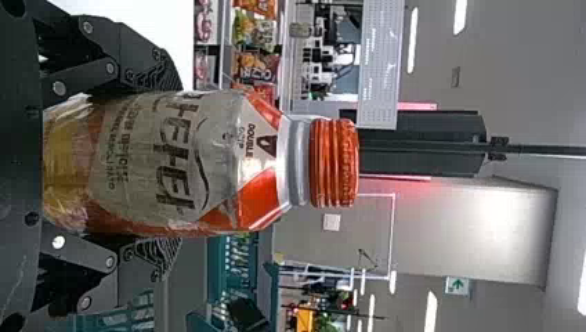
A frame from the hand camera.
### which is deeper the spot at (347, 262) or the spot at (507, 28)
The spot at (507, 28)

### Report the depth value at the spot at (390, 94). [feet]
4.8 ft

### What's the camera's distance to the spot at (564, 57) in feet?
7.1 ft

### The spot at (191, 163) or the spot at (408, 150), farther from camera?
The spot at (408, 150)

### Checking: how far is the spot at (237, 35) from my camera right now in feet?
4.7 ft

